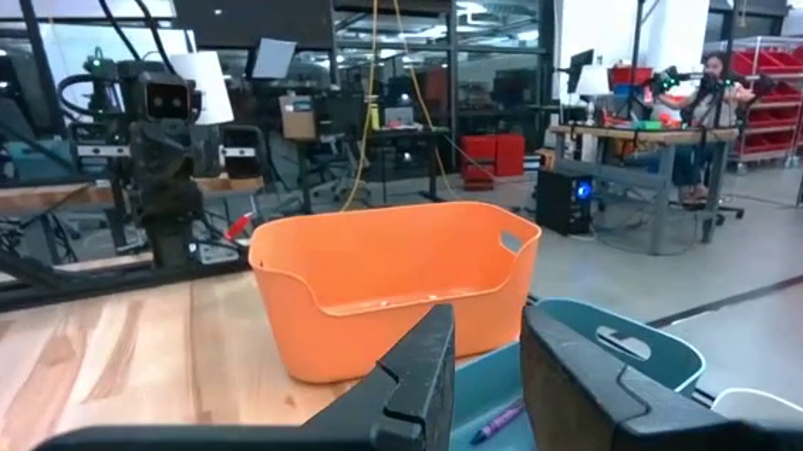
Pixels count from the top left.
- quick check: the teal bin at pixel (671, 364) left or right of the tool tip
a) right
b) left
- a) right
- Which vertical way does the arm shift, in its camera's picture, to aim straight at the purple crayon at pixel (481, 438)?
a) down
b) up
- a) down
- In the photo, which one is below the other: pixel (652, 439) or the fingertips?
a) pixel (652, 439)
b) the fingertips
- a) pixel (652, 439)
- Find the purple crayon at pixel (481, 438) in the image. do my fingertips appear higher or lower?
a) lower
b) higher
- b) higher
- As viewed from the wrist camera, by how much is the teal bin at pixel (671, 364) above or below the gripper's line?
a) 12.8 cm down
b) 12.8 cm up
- a) 12.8 cm down
